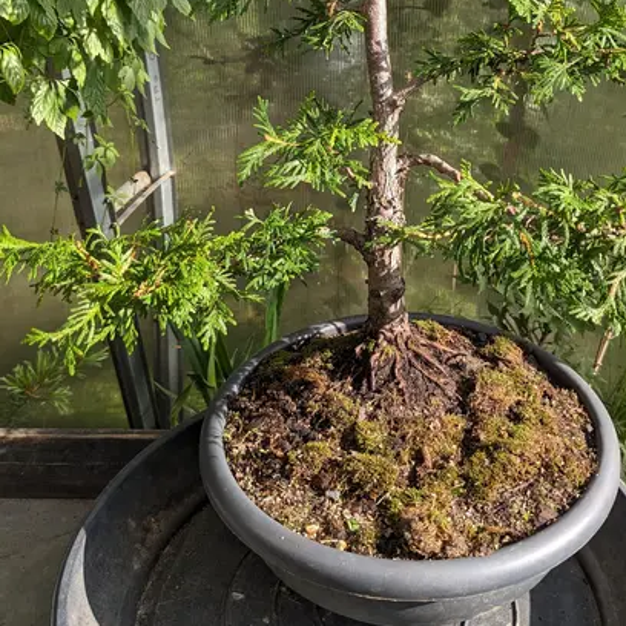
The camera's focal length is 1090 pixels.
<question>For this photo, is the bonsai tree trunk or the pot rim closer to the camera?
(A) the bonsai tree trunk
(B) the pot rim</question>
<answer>B</answer>
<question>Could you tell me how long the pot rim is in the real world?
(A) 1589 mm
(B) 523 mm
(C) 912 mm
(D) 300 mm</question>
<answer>D</answer>
